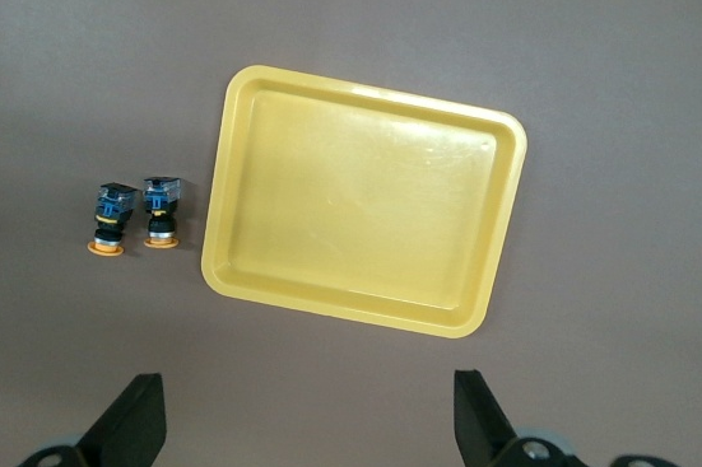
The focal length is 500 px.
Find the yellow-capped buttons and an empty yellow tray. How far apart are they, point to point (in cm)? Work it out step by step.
Yellow-capped buttons: pixel (162, 211), depth ≈ 55.0 cm
Empty yellow tray: pixel (352, 300), depth ≈ 58.3 cm
Difference in the image plane ≈ 23.8 cm
Depth difference = 58.3 - 55.0 = 3.3 cm
Distance = sqrt(difference in the image plane^2 + depth difference^2) = sqrt(23.8^2 + 3.3^2) = 24.0 cm
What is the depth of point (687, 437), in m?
0.61
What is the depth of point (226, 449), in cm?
62.9
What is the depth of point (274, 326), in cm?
60.2
